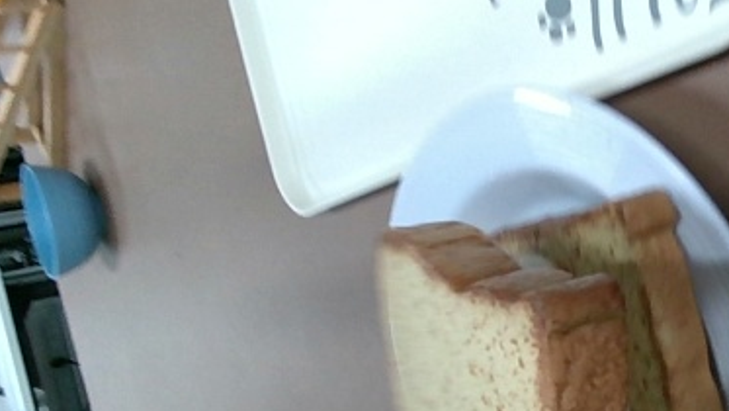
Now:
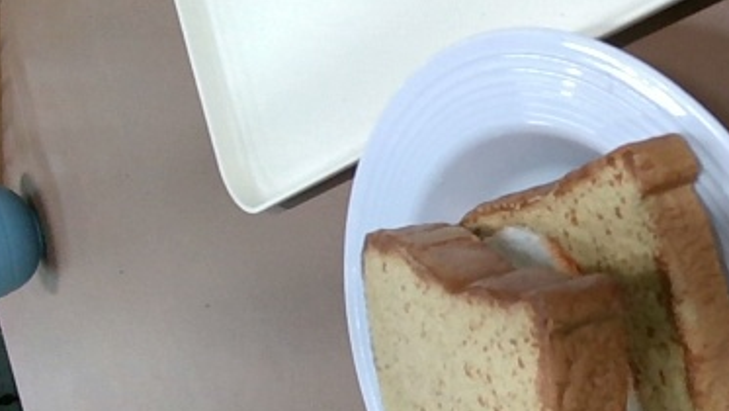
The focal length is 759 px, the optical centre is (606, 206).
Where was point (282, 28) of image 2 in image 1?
[331, 53]
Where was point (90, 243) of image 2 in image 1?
[150, 228]
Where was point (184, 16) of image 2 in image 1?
[243, 35]
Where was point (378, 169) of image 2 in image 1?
[416, 191]
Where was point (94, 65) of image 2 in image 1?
[156, 68]
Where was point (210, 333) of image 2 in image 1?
[261, 317]
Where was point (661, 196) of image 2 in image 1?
[646, 240]
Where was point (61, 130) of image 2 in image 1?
[123, 123]
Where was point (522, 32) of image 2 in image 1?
[538, 90]
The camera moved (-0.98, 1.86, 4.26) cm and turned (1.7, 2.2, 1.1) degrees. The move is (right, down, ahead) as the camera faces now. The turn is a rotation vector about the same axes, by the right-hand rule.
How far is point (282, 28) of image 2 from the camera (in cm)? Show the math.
In image 1: (331, 53)
Lens distortion: small
With the camera's turn undone = (331, 53) rotated by (-1.7, -2.2, -1.1) degrees = (296, 80)
Shift in y = 80 - 28 = 52 px
Pixels from centre = 80 - 206 = -126 px
Depth = (focal length × move down - pixels from centre × move ahead) / shift = (759 × 1.86 - (-126) × 4.26) / 52 = (1411.74 - (-536.76)) / 52 = 1948.5 / 52 = 37.5 cm
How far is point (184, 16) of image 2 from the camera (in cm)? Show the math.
In image 1: (243, 35)
Lens distortion: small
With the camera's turn undone = (243, 35) rotated by (-1.7, -2.2, -1.1) degrees = (206, 63)
Shift in y = 63 - 16 = 47 px
Pixels from centre = 63 - 206 = -143 px
Depth = (focal length × move down - pixels from centre × move ahead) / shift = (759 × 1.86 - (-143) × 4.26) / 47 = (1411.74 - (-609.18)) / 47 = 2020.92 / 47 = 43.0 cm
